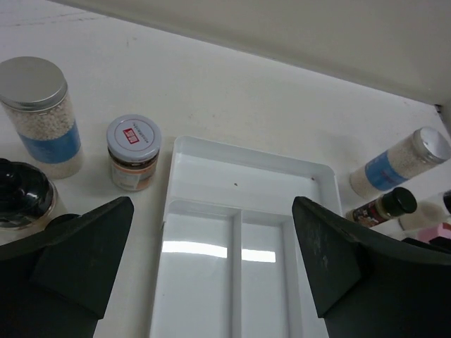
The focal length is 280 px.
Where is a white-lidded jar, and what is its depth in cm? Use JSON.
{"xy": [134, 135], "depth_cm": 31.7}
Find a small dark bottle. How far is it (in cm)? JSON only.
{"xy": [398, 202], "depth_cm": 38.2}
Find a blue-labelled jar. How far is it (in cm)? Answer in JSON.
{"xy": [35, 100], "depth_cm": 24.3}
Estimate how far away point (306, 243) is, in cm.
12.6
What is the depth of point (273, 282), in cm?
37.9
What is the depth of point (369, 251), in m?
0.074
